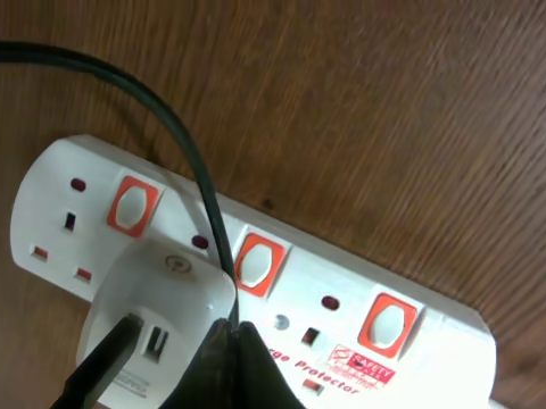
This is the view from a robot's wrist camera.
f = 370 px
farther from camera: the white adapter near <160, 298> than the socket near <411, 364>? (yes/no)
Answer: no
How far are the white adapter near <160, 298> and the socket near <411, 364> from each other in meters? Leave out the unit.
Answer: 0.098
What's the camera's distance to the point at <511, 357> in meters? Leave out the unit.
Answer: 0.167
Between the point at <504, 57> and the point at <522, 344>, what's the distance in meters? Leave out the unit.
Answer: 0.117
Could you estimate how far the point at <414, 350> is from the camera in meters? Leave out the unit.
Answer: 0.145
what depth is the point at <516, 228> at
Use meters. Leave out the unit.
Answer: 0.150
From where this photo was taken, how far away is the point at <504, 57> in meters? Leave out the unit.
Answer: 0.133
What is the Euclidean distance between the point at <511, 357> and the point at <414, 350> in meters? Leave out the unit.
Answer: 0.054
